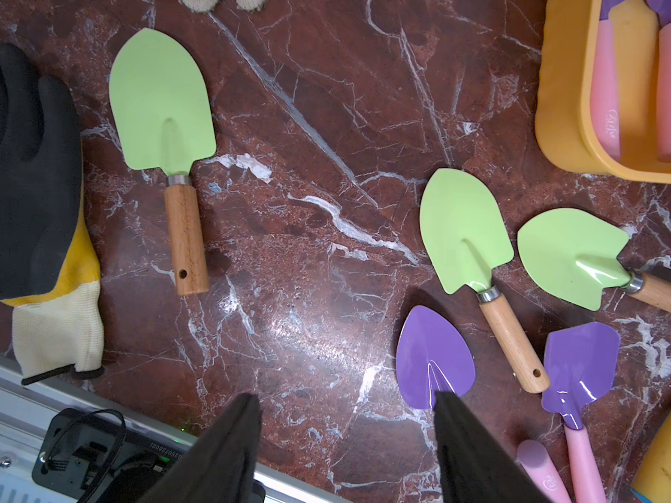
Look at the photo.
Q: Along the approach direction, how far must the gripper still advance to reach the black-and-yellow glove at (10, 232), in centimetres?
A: 13.1cm
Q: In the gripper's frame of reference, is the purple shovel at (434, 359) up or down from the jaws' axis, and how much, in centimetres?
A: 11.6cm down
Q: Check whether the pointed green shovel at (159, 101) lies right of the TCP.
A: No
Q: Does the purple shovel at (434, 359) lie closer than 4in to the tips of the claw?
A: No
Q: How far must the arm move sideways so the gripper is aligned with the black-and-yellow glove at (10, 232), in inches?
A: 9.7in to the left
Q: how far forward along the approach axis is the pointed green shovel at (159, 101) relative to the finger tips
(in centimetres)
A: 18.8cm
